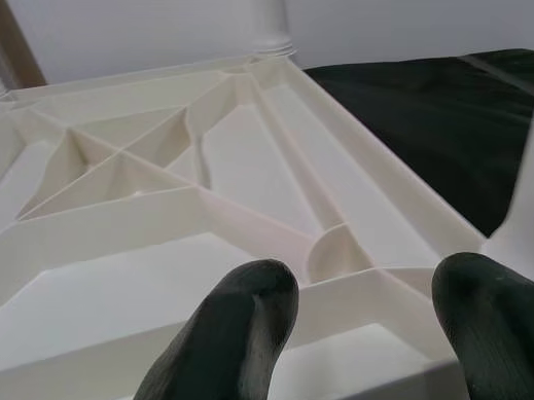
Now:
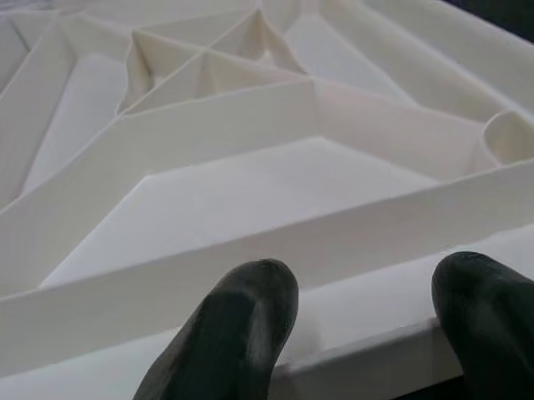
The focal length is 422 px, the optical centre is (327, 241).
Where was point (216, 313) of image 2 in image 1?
on the gripper
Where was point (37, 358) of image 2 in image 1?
out of view
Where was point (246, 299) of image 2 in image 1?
on the gripper
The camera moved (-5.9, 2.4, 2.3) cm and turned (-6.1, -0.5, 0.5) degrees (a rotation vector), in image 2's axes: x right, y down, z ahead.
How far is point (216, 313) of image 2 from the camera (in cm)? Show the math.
Match in image 1: it moves with the camera, so can't triangulate
Depth ~ 7.0 cm
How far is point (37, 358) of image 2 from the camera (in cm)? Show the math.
Match in image 1: out of view, so can't triangulate
Depth ~ 12.6 cm
